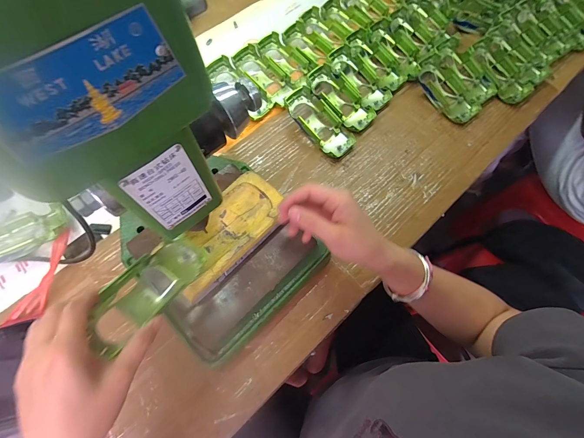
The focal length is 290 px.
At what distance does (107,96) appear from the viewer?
0.367ft

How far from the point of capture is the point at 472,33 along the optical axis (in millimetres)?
594

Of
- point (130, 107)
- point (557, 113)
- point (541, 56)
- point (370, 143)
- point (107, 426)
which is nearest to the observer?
point (130, 107)

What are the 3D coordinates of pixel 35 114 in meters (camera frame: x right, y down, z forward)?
(-0.088, -0.036, 0.101)

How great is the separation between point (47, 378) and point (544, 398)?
356 mm

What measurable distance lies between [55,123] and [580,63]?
0.856 metres

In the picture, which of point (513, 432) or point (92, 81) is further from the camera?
point (513, 432)

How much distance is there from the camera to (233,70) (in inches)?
21.05

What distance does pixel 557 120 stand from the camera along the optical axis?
27.99 inches

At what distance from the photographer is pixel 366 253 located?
300mm

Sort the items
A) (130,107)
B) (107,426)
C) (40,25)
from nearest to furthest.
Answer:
(40,25)
(130,107)
(107,426)

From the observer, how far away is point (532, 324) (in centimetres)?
30.8

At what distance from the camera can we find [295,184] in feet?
1.518

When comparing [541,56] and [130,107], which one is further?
[541,56]

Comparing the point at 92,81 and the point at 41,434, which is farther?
the point at 41,434

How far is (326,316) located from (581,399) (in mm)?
243

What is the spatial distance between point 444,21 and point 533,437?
0.670m

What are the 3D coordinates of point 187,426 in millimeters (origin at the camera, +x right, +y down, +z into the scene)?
(-123, 245, 345)

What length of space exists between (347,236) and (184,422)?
0.963 feet

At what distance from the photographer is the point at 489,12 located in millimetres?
598

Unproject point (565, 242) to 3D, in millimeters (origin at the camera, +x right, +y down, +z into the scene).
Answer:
(597, 52, 641)

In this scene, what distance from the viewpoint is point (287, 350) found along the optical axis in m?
0.373

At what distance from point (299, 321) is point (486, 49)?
23.07 inches
